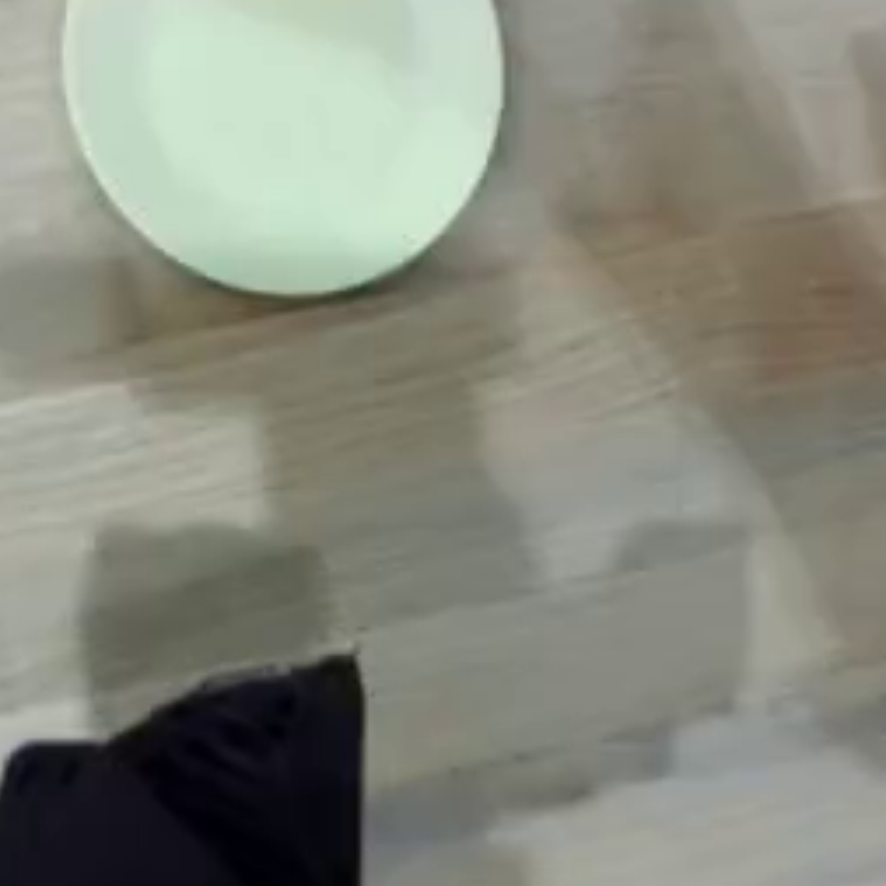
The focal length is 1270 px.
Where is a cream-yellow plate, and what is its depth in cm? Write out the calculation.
Location: (285, 78)
Edges: (75, 124), (495, 124)
Span in pixels = 495 − 75 = 420 px
True span ≈ 11.0 cm
Distance = focal length × true span ÷ span in pixels = 1270 × 11.0 ÷ 420 = 33.3 cm
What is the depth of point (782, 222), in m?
0.37
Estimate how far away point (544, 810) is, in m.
0.38
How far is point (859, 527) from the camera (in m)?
0.38
